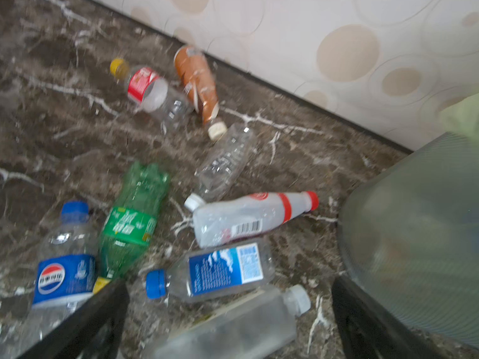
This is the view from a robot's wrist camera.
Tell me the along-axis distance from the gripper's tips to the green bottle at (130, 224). 5.6 in more.
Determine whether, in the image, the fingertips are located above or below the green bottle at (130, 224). The fingertips appear below the green bottle at (130, 224) in the image.
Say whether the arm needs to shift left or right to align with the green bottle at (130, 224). Left, that's it.
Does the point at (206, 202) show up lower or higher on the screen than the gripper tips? In the photo, the point at (206, 202) appears higher than the gripper tips.
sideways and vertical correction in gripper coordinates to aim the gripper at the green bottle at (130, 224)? Move 4.7 in left and 3.4 in down.
